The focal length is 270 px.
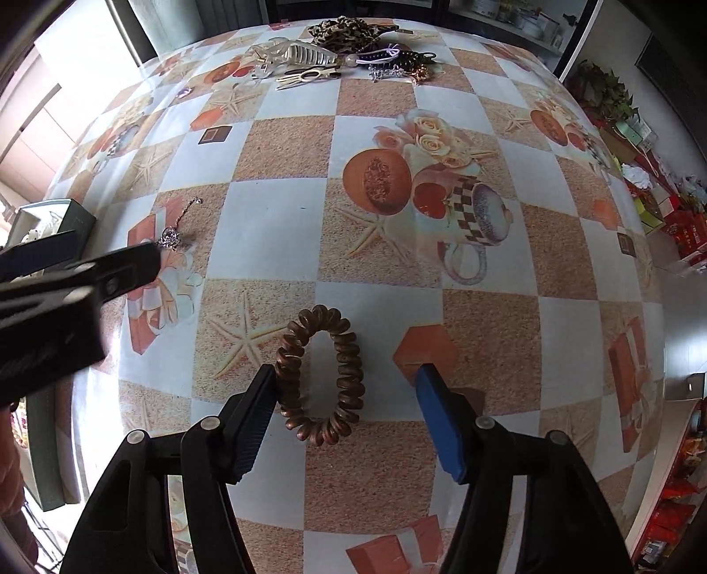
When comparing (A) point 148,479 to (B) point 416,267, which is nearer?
(A) point 148,479

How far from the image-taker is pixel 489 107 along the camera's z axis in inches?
6.91

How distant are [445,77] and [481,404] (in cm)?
28.5

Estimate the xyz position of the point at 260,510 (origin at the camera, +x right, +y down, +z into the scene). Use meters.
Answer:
(-0.045, 0.110, 0.106)

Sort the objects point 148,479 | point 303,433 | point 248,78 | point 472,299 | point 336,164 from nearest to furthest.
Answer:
point 148,479
point 303,433
point 472,299
point 336,164
point 248,78

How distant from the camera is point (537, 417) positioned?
0.378 ft

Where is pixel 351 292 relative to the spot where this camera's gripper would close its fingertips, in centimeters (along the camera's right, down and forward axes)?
(0.1, -4.1, 0.5)

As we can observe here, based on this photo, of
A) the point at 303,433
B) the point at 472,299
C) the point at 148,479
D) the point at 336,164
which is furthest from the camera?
the point at 336,164

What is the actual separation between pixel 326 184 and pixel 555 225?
6.28 inches

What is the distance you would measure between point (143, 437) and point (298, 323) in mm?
86

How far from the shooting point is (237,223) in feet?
0.479

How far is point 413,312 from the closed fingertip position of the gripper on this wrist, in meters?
0.045

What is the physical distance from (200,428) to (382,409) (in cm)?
8.1

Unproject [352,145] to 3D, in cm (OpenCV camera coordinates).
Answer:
(0.4, -10.4, 16.0)

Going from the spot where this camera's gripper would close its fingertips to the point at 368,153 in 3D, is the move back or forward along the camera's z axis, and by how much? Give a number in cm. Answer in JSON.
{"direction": "forward", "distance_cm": 2.8}

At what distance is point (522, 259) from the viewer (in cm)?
13.8

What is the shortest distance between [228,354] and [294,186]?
4.04 inches

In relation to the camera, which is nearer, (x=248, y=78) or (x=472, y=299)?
(x=472, y=299)

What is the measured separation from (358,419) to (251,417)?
52 millimetres

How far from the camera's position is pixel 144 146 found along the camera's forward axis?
0.173 meters

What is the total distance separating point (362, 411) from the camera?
4.72 inches

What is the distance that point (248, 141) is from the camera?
0.538ft

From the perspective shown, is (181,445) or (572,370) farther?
(572,370)

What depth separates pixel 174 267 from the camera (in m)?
0.140

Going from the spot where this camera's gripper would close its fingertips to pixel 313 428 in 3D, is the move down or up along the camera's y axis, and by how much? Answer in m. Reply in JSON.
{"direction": "down", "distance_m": 0.021}

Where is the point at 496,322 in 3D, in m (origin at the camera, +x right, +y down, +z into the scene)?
(0.080, 0.011, 0.130)

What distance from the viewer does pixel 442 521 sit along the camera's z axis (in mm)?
103
